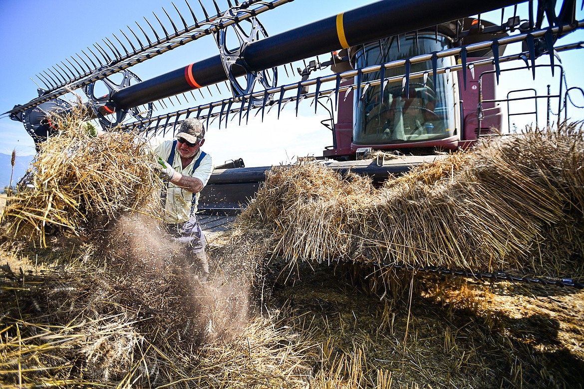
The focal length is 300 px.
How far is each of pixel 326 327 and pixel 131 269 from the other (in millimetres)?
1469

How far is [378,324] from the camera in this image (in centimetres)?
230

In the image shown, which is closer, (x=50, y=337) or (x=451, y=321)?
(x=50, y=337)

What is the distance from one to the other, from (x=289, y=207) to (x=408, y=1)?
1993 mm

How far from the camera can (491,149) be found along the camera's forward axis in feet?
6.70

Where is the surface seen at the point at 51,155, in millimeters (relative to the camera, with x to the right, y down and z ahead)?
(-1204, -197, 1479)

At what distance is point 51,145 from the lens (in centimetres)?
155

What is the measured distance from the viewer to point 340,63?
4.91 m

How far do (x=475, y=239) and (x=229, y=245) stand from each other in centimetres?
186

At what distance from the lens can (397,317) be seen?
7.66 feet

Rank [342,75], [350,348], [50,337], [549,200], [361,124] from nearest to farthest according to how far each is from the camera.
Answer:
[50,337]
[549,200]
[350,348]
[342,75]
[361,124]

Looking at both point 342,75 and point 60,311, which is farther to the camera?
point 342,75

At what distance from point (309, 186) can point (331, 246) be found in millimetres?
634

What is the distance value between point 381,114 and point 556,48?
1727 millimetres

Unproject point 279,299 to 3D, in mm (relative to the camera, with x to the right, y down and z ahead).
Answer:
(-115, 951, 2670)

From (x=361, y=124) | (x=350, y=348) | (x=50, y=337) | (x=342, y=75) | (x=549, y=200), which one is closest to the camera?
(x=50, y=337)

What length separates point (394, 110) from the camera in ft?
12.4

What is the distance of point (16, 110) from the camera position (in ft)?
14.7

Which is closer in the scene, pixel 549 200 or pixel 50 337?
pixel 50 337

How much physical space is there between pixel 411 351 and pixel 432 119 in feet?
8.78

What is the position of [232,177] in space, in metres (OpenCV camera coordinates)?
(-0.82, -0.24, 4.09)

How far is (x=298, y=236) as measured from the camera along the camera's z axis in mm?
2289

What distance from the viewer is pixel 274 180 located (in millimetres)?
2836
